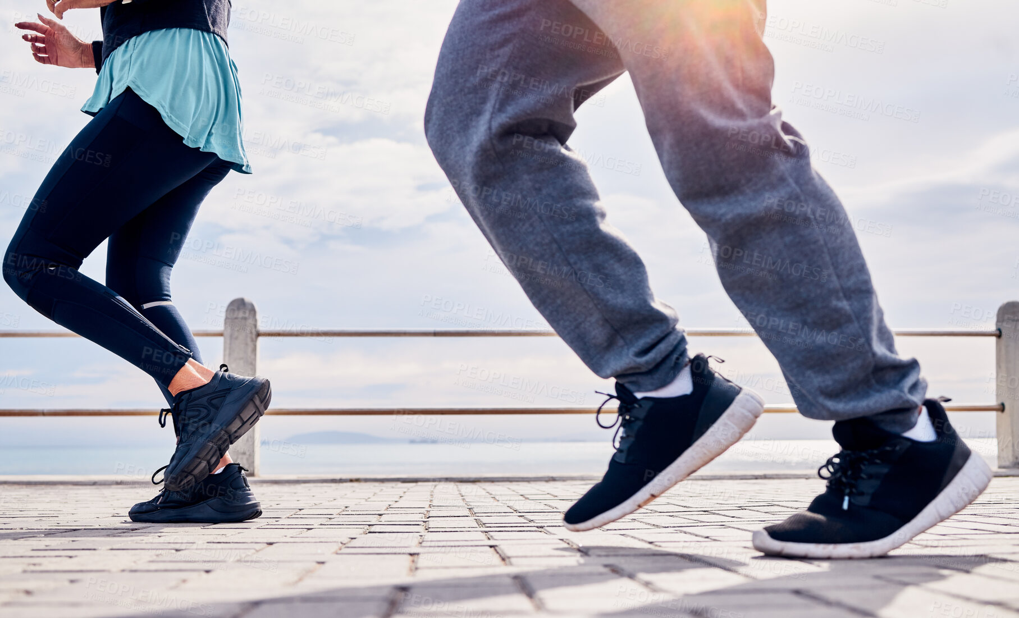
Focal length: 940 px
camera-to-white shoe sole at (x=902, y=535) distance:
1.13 meters
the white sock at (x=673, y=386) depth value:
1.22 meters
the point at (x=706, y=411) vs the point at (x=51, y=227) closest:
the point at (x=706, y=411)
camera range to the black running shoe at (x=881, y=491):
1.15 meters
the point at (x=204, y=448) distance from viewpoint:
1.60 meters
